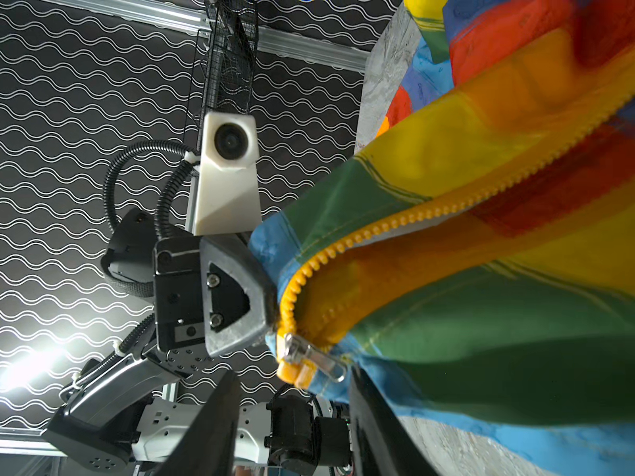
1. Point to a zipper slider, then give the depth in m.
(293, 349), 0.10 metres
